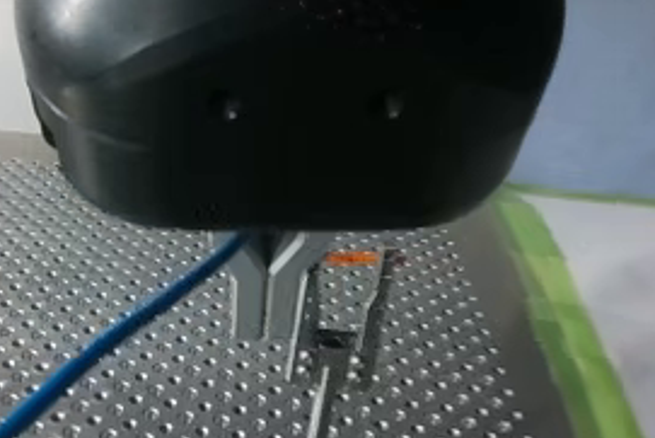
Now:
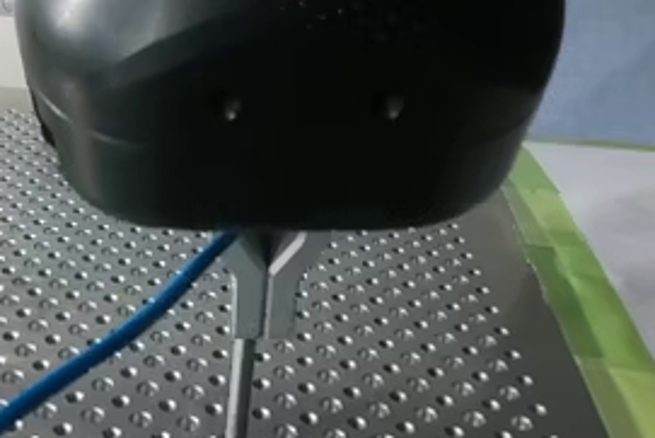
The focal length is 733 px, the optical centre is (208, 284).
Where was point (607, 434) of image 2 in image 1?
out of view
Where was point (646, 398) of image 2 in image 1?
out of view
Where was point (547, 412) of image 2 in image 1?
out of view
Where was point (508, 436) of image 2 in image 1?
out of view
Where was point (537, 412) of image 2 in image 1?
out of view
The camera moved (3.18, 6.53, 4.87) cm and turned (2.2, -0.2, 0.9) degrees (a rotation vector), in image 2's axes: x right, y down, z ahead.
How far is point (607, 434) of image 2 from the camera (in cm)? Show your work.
Match in image 1: out of view, so can't triangulate
Depth by eye ≈ 30.9 cm
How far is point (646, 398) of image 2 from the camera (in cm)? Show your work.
Match in image 1: out of view, so can't triangulate
Depth by eye ≈ 33.2 cm
